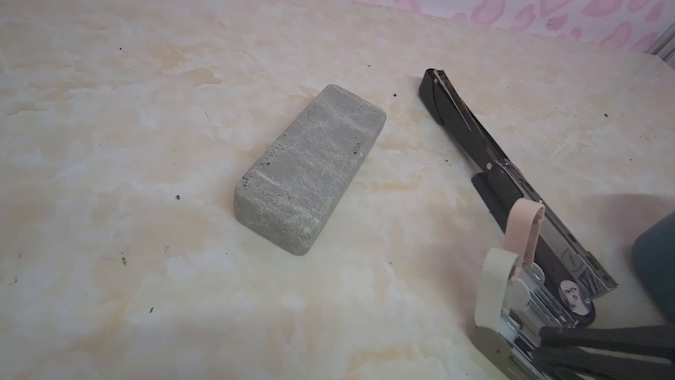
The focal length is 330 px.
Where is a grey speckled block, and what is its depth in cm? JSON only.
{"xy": [290, 190], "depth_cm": 23.9}
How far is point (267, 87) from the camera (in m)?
0.353
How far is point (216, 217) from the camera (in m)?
0.255
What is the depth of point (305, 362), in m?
0.212
